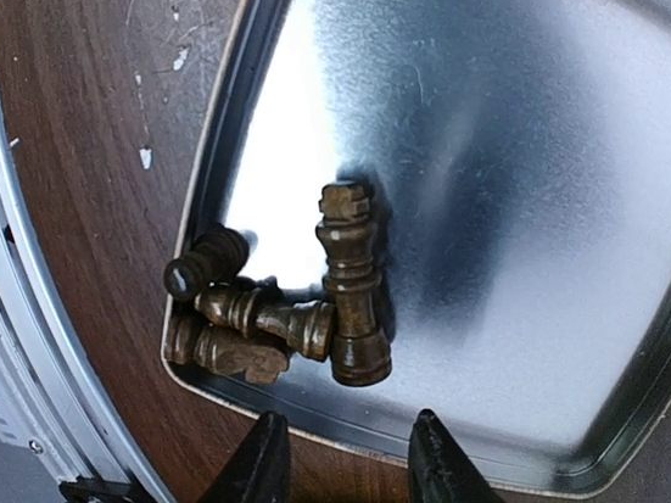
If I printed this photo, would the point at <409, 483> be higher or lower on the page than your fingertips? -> lower
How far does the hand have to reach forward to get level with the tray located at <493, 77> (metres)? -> 0.044
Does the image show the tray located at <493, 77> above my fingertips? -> yes
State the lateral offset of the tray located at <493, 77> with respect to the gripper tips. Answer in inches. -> 1.5 right
